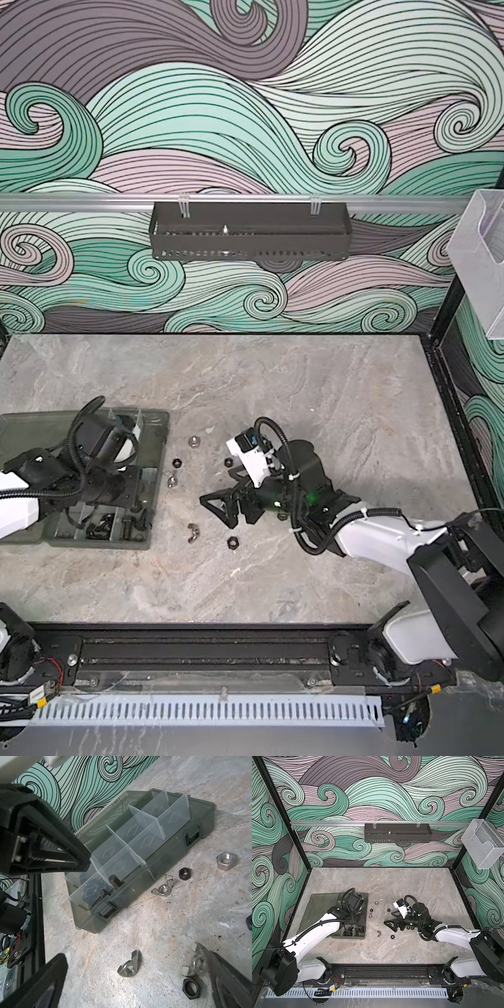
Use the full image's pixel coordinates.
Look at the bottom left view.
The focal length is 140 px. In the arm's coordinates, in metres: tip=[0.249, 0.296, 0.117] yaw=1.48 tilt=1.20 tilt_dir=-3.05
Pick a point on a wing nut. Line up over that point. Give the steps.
Wing nut: pixel (130, 966)
Going straight down, the gripper lands at: (172, 980)
Error right in the picture: about -0.057 m
Error up in the picture: about 0.017 m
Picture right, in the arm's axes = (cos(yaw), sin(yaw)) = (cos(1.48), sin(1.48)) = (0.091, 0.996)
Picture up, in the arm's axes = (-sin(yaw), cos(yaw)) = (-0.996, 0.091)
Move = error right * picture right + error up * picture up = -0.057 * (0.091, 0.996) + 0.017 * (-0.996, 0.091) = (-0.022, -0.055) m
Goal = tip + move = (0.249, 0.296) + (-0.022, -0.055) = (0.227, 0.241) m
Length of the move = sqrt((-0.022)^2 + (-0.055)^2) = 0.059 m
Lined up already (within 0.02 m)? 0.059 >= 0.02, so no
